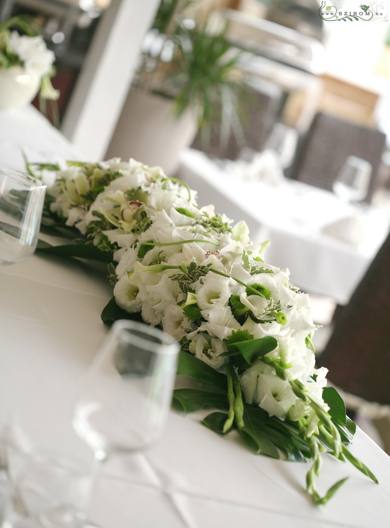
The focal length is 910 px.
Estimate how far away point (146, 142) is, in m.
3.836
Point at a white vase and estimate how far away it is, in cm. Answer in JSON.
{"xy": [151, 131], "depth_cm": 383.3}
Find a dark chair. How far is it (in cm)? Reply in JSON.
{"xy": [337, 151], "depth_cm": 395.7}
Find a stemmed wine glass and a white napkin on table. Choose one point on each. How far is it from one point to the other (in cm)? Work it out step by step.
Stemmed wine glass: pixel (353, 180), depth ≈ 306.9 cm
White napkin on table: pixel (259, 168), depth ≈ 325.0 cm
Gap in the image plane ≈ 30.8 cm
Depth gap = 325.0 - 306.9 = 18.1 cm
Straight-line distance = sqrt(gap in the image plane^2 + depth gap^2) = sqrt(30.8^2 + 18.1^2) = 35.7 cm
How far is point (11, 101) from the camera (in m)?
2.659
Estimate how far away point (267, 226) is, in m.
2.603
